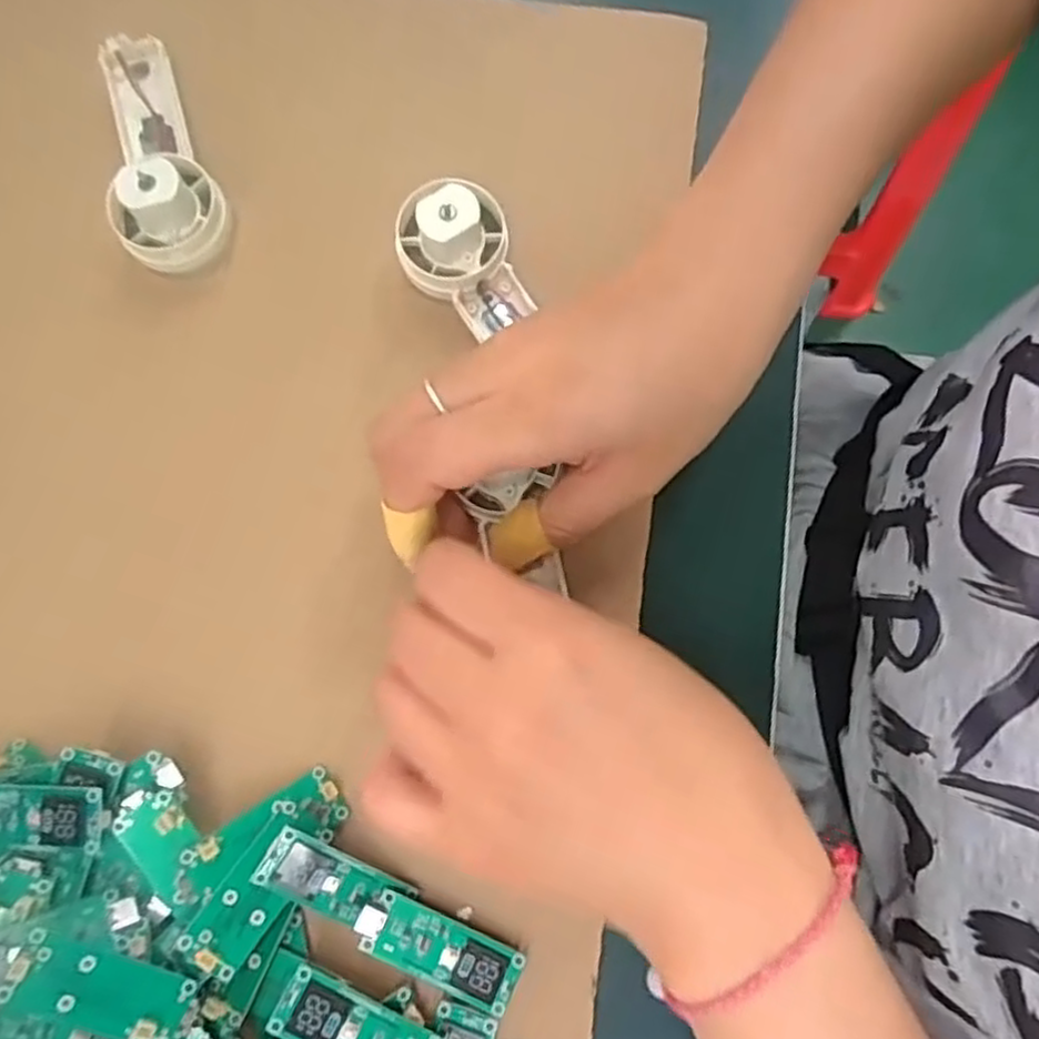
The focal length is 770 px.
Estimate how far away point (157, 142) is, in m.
0.265
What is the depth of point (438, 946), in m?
0.230
